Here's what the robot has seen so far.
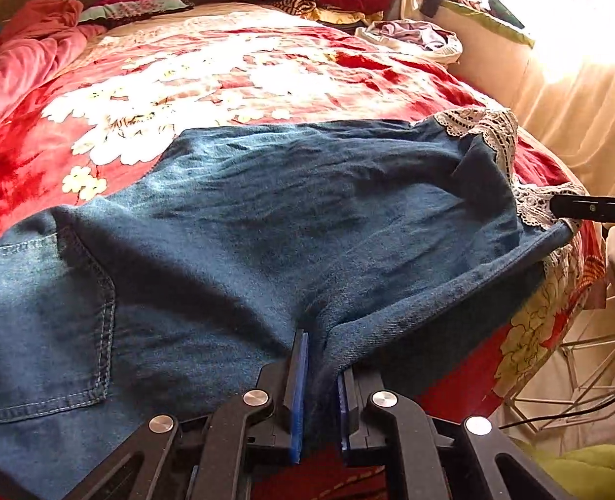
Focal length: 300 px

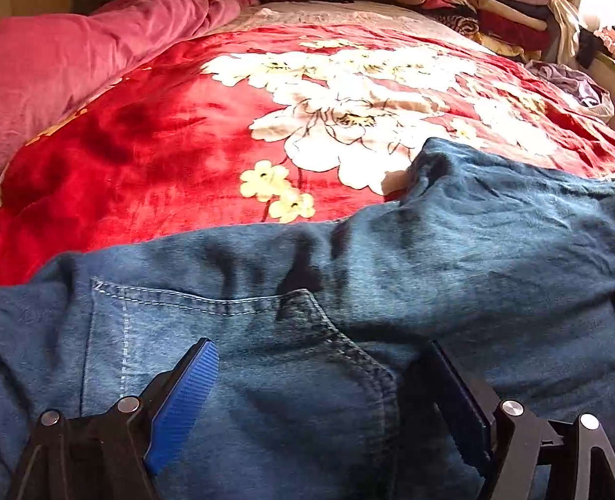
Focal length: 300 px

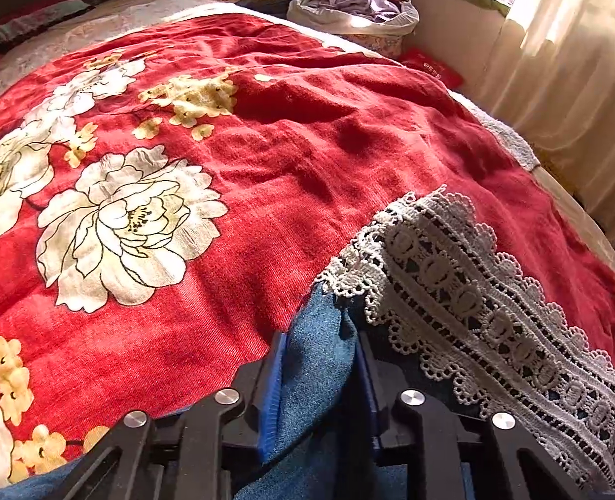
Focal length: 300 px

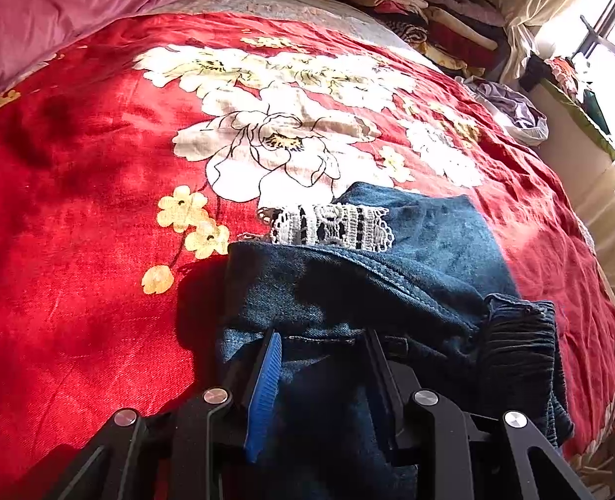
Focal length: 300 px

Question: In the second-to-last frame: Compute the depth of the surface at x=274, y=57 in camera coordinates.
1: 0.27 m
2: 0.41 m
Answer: 1

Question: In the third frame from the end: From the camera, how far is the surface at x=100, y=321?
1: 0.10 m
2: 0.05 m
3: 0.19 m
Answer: 1

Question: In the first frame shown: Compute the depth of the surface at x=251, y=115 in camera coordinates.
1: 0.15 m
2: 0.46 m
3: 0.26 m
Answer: 3

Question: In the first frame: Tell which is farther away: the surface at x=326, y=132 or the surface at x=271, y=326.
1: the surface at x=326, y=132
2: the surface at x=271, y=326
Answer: 1

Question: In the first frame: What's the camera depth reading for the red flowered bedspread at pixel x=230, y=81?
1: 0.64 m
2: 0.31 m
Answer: 2

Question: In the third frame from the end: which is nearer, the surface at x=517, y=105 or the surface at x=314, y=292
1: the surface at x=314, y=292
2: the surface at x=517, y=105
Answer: 1

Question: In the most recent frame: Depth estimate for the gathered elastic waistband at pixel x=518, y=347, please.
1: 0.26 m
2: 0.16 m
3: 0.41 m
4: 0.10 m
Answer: 4

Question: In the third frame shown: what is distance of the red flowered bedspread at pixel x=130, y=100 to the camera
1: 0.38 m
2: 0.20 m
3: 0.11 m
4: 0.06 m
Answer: 2

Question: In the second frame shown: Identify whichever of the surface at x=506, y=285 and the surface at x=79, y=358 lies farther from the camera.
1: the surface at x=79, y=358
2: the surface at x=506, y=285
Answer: 2

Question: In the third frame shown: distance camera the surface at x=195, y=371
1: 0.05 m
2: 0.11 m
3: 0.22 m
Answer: 2

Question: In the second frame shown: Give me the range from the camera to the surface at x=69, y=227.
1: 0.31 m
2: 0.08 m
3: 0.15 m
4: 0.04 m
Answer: 3

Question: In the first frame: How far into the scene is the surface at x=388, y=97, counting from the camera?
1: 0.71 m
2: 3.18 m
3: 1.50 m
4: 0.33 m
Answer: 4

